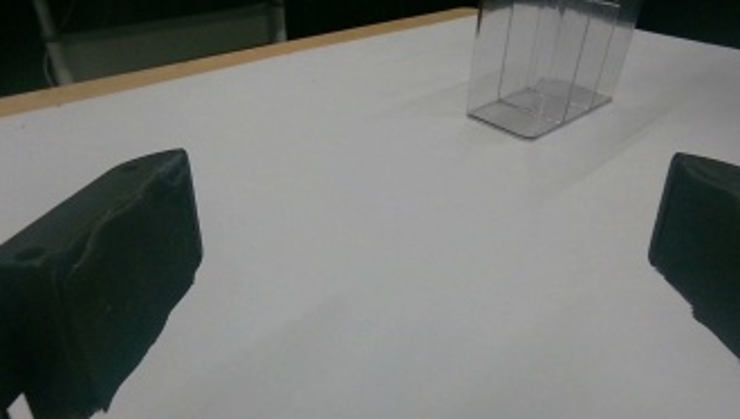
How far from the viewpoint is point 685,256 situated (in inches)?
3.26

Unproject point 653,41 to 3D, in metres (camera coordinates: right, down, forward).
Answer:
(0.354, -0.210, 0.580)

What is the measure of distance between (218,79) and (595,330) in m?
0.36

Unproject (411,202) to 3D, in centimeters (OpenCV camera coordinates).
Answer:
(2.3, -0.4, 26.7)

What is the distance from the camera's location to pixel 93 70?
62.11 inches

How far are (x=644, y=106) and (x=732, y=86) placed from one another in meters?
0.13

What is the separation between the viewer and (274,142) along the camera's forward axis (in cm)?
32.5

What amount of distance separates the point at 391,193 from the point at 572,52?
16.4 centimetres

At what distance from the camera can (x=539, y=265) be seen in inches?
8.78

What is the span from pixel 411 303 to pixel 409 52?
0.37 meters

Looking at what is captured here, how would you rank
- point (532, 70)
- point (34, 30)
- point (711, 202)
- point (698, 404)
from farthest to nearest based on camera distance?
point (34, 30)
point (532, 70)
point (698, 404)
point (711, 202)

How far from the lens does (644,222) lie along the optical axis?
0.826 ft

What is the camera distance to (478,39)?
1.087 feet

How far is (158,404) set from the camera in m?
0.16

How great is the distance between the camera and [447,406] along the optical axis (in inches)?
6.42

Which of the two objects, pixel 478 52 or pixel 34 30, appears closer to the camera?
pixel 478 52

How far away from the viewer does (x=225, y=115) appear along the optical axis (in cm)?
36.1

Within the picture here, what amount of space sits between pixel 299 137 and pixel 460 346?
197mm

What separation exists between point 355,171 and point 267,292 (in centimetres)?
10.9

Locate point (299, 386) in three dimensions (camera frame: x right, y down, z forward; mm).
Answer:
(-24, 60, 170)

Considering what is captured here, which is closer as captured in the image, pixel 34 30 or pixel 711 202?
pixel 711 202

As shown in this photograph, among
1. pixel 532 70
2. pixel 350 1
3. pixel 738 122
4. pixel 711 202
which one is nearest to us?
pixel 711 202

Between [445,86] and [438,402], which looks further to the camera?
[445,86]
